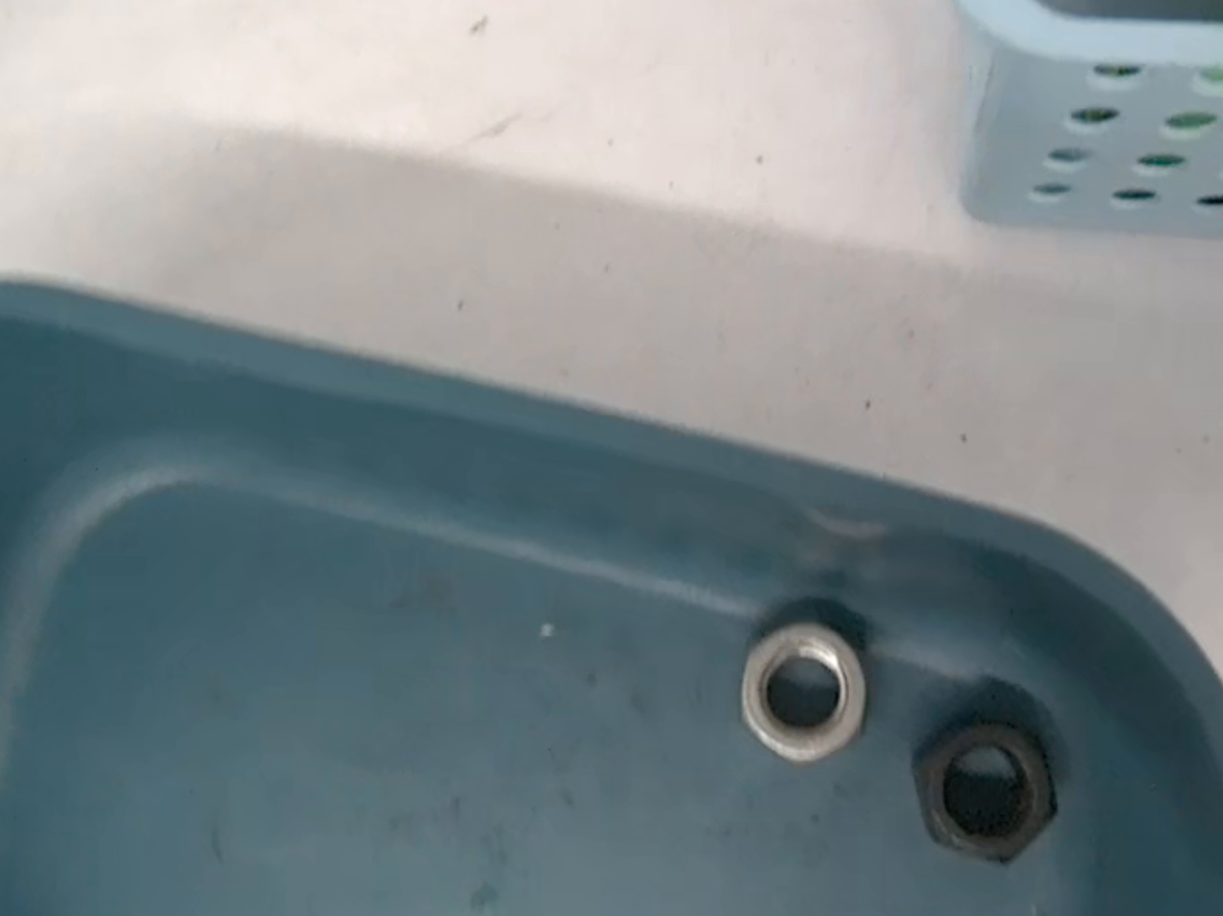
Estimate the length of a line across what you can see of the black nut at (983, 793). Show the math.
Real size ≈ 2.4 cm
Endpoints: (925, 813), (1050, 771)
Apparent size = √((1050 - 925)² + (813 - 771)²) = 132 px
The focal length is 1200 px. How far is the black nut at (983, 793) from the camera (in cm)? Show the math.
Distance = focal length × real size / apparent size = 1200 × 2.4 / 132 = 21.8 cm
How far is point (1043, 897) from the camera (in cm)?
23.0
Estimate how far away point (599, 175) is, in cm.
24.9
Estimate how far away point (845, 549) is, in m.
0.208
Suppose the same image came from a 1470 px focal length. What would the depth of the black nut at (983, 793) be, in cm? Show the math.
Distance = focal length × real size / apparent size = 1470 × 2.4 / 132 = 26.7 cm
